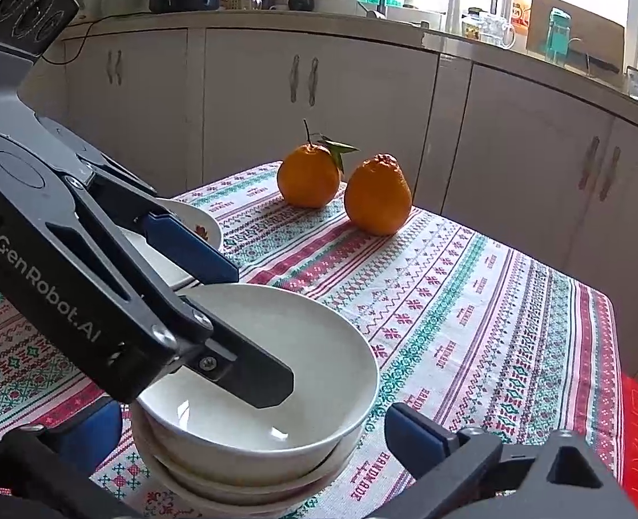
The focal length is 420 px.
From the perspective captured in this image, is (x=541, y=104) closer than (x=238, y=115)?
Yes

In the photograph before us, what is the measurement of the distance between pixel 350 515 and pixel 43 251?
205mm

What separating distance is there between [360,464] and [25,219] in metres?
0.225

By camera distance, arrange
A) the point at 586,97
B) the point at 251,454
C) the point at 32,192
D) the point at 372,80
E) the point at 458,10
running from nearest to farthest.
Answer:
the point at 32,192 < the point at 251,454 < the point at 586,97 < the point at 372,80 < the point at 458,10

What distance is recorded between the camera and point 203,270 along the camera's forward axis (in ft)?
0.677

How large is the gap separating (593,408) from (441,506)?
13.33 inches

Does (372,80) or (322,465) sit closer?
(322,465)

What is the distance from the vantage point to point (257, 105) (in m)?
1.258

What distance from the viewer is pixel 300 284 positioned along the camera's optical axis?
390mm

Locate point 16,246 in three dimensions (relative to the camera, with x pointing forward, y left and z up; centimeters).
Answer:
(7.5, 6.4, 0.4)

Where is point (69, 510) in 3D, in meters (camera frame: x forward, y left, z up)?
(0.051, 0.039, -0.040)

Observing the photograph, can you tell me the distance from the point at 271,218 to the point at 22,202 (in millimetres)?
424

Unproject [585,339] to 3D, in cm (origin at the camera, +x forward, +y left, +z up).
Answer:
(38.4, -28.9, -7.5)

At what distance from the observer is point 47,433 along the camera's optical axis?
82mm

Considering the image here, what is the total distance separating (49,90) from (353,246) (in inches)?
69.52

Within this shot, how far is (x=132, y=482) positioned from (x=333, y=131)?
1.118 metres

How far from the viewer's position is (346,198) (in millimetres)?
502

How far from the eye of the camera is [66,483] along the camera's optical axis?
5.8 centimetres

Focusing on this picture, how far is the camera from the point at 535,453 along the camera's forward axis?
3.29 inches

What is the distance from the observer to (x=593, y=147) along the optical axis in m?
0.865

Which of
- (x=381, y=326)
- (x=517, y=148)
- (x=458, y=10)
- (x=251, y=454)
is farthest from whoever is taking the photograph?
(x=458, y=10)

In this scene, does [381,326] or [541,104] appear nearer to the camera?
[381,326]

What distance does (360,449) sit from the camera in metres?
0.244
